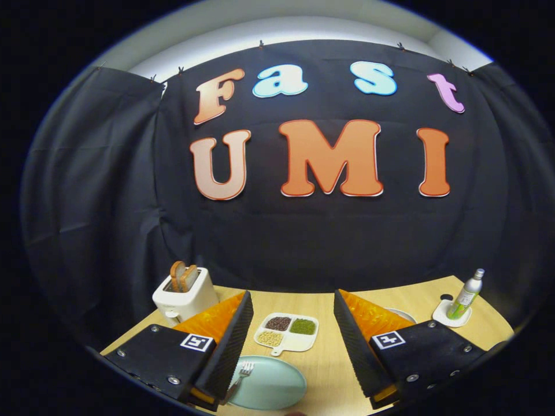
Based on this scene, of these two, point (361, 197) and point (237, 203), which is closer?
point (361, 197)

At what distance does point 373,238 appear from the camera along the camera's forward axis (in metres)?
0.626

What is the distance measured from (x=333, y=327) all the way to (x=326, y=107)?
33.12 inches

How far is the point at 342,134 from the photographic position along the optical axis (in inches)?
23.53

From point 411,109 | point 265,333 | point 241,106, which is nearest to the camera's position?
point 265,333

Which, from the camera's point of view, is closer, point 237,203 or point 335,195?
point 335,195

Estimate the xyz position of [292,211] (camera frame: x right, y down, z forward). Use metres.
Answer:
(0.055, 0.013, 0.704)

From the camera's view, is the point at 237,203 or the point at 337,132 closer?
the point at 337,132

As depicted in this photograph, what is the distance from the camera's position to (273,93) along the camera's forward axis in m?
0.654

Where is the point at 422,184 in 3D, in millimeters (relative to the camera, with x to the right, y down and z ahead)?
(521, -105, 537)

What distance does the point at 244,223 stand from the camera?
0.781 meters

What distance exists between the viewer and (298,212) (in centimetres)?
69.7

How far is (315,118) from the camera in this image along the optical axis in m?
0.620

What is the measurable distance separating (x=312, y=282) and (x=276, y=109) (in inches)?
32.42

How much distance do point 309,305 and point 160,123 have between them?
1284 mm

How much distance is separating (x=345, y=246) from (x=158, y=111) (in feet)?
4.439

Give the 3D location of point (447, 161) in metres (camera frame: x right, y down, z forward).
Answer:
(0.638, -0.217, 0.482)

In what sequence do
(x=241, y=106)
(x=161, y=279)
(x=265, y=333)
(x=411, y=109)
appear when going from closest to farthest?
(x=265, y=333), (x=411, y=109), (x=241, y=106), (x=161, y=279)

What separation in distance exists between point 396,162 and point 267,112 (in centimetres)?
53.6

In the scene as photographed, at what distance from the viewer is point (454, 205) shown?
1.638 ft

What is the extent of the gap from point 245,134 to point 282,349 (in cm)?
83.2

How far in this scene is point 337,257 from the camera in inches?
26.70

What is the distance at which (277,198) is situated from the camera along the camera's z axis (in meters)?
0.713
